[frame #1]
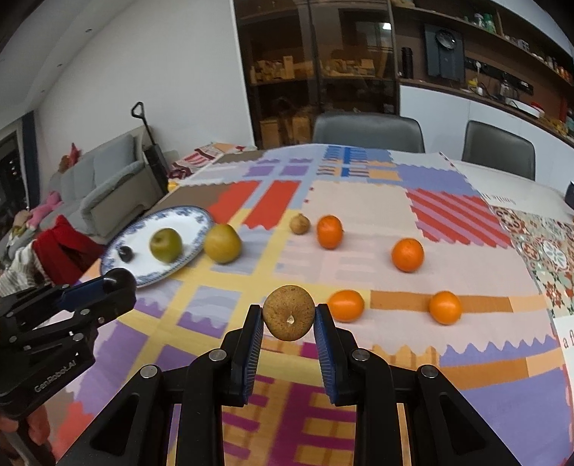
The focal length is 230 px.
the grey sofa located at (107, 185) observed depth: 1.397 meters
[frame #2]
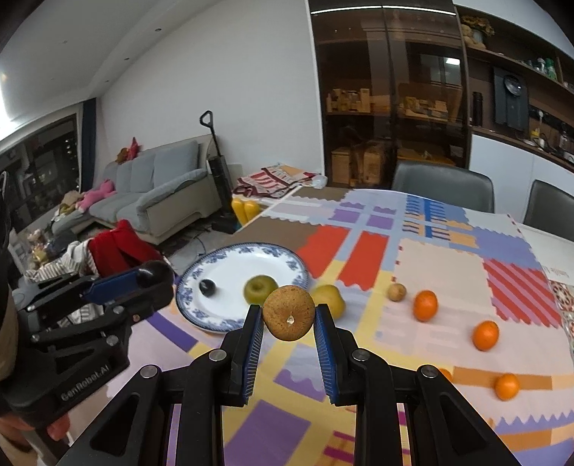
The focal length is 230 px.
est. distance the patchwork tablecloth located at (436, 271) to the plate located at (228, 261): 0.375 meters
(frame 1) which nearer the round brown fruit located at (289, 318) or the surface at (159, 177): The round brown fruit located at (289, 318)
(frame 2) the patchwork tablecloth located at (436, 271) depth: 0.341 meters
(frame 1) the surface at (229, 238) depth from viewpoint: 0.275 meters
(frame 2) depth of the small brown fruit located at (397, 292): 0.290 meters
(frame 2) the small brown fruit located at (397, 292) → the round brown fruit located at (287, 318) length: 0.245 meters
